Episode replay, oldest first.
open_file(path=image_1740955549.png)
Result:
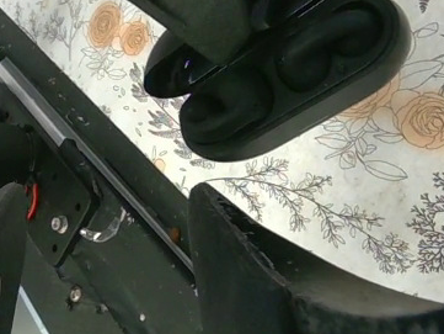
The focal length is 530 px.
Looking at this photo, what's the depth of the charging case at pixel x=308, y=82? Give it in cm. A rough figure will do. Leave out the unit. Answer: 14
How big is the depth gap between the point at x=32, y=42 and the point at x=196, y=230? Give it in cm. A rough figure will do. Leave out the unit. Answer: 35
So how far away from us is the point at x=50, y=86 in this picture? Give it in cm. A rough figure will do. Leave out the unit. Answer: 46
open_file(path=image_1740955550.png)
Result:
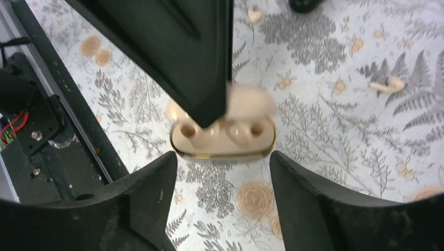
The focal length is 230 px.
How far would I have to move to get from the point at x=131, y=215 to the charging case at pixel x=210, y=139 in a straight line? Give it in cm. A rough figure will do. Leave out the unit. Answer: 4
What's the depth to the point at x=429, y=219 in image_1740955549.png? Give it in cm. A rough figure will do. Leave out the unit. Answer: 27
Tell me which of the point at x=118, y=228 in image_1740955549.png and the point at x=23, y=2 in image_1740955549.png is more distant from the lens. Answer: point at x=23, y=2 in image_1740955549.png
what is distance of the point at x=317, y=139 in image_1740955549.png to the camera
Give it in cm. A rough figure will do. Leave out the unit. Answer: 30
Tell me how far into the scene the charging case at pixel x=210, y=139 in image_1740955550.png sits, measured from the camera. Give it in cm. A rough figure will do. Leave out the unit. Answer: 10
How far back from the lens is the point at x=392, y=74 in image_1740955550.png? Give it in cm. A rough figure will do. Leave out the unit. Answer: 25
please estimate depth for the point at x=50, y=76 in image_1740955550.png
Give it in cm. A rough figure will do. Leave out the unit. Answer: 38
